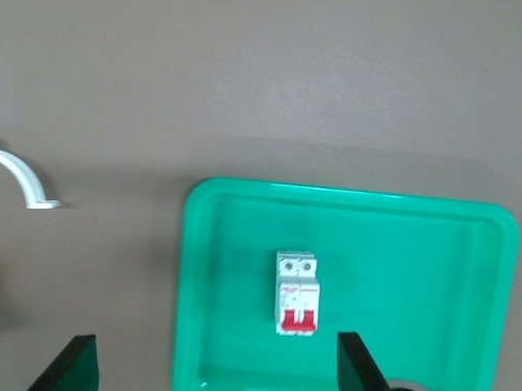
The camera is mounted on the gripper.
<question>How far forward until the jaws are level with the green tray located at <219, 358>?</question>
<answer>About 27.3 centimetres</answer>
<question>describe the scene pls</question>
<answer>A green tray sits on a plain grey surface with a white and red circuit breaker in it. A curved white piece is partly visible at the left edge. Two dark gripper fingers come in from the bottom of the frame.</answer>
<question>In the eye-in-hand camera, how far vertically is the green tray located at <219, 358> from the gripper's approach line?</question>
<answer>Down: 15.8 centimetres</answer>
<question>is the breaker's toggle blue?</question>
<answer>No, the toggle on the breaker is red.</answer>
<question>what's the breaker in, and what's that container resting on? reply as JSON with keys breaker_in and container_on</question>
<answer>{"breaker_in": "green tray", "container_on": "grey surface"}</answer>
